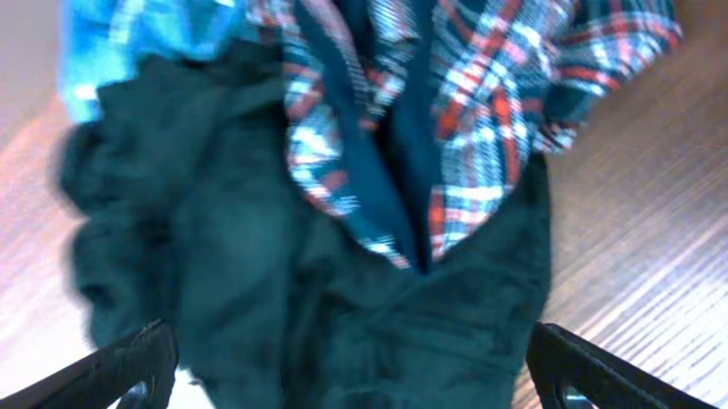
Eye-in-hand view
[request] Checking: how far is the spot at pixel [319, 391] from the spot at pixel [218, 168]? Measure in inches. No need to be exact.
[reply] 5 in
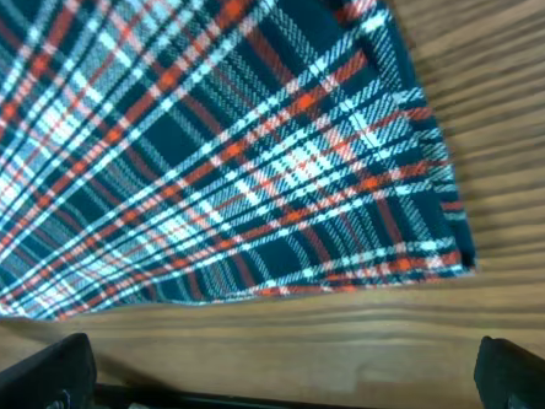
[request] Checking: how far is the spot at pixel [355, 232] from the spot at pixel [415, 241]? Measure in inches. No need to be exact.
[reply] 1 in
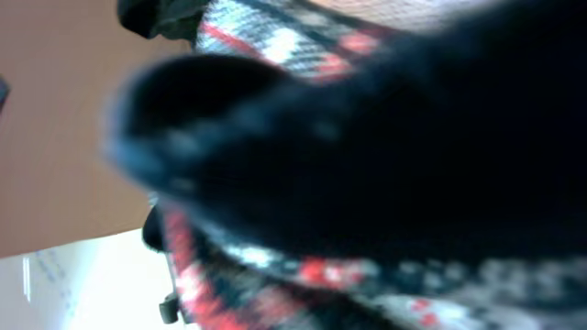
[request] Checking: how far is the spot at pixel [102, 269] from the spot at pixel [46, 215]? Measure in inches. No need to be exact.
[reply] 76 in
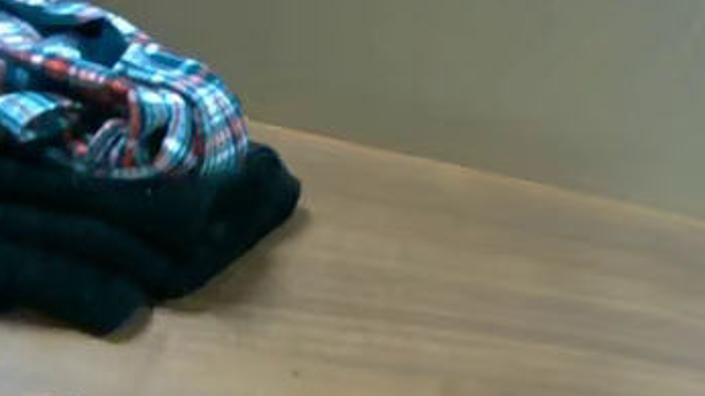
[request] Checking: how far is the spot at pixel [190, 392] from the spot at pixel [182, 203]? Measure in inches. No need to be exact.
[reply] 4 in
